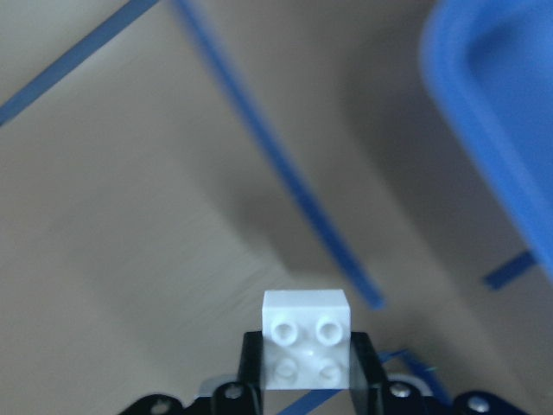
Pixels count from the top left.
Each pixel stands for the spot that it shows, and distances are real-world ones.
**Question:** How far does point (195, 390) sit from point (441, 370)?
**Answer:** roughly 14.6cm

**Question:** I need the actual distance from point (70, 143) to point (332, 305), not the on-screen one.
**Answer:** I'd say 18.1cm.

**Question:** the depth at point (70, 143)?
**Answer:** Approximately 23.4cm.

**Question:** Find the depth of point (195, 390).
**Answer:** Estimated at 24.4cm.

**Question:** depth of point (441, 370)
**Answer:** The camera is 23.0cm from point (441, 370).

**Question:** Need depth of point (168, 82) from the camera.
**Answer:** It's about 22.6cm away.

